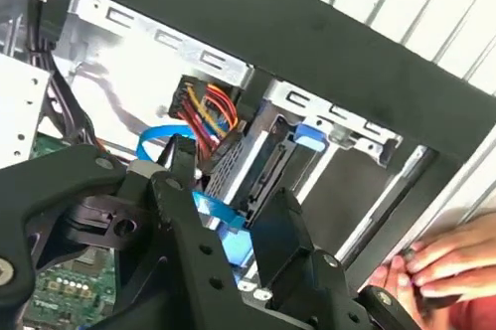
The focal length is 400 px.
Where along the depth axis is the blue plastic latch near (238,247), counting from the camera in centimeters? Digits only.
25.2
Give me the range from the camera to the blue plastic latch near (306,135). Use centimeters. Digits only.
21.2
